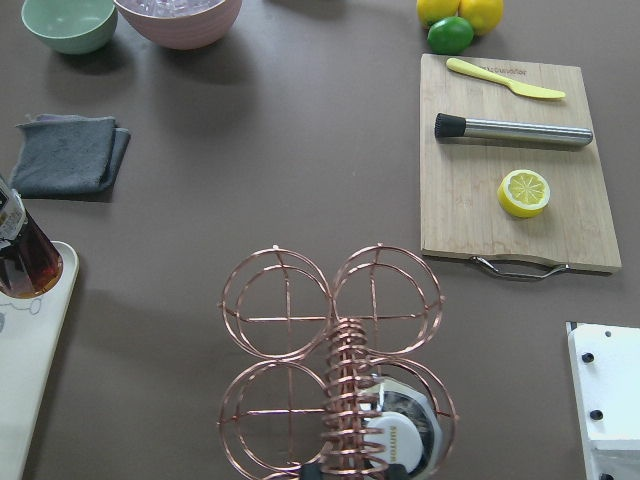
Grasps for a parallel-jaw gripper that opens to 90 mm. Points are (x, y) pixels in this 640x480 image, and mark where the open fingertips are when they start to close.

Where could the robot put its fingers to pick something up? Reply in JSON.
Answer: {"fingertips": [[269, 377], [273, 345]]}

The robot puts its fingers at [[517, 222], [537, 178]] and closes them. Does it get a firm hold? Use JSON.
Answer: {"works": true}

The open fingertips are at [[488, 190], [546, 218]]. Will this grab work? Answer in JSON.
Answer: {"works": true}

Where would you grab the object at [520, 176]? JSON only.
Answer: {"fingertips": [[493, 179], [549, 214]]}

